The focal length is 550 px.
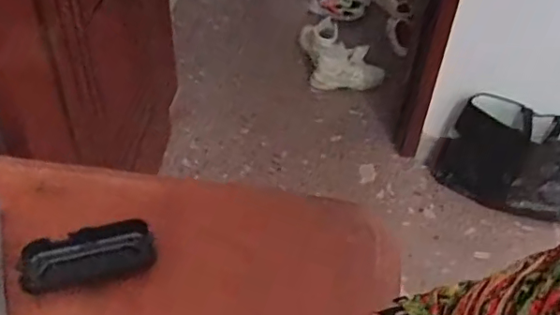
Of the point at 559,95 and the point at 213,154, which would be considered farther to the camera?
the point at 213,154

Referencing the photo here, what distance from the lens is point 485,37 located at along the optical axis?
1228 mm

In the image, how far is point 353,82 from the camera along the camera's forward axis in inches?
74.85

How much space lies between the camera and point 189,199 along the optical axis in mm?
536

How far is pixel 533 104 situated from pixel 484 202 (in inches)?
11.32

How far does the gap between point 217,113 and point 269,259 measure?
1247 millimetres

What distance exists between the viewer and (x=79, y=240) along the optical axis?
19.98 inches

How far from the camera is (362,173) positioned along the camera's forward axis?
1625mm

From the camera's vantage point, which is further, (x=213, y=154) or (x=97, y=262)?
(x=213, y=154)

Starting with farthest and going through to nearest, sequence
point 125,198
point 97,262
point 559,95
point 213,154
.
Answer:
point 213,154
point 559,95
point 125,198
point 97,262

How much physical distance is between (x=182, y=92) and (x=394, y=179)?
691mm

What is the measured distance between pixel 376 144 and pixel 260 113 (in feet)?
1.250

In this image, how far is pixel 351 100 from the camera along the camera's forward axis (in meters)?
1.840

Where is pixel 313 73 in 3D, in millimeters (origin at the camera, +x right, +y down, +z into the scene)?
(113, -285, 1889)

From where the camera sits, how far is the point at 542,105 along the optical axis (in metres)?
1.411

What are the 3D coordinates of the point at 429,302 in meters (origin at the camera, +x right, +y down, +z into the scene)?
(0.115, 0.111, 0.421)

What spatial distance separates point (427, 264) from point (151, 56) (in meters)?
0.922

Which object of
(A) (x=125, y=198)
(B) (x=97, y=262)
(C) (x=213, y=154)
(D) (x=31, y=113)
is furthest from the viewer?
(C) (x=213, y=154)

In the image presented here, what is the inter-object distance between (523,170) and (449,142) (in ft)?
0.654

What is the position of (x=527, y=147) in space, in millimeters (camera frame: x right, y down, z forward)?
(635, -25, 1402)

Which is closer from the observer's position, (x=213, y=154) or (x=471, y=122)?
(x=471, y=122)

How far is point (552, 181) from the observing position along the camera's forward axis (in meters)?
1.381

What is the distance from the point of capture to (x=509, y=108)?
1.430 meters
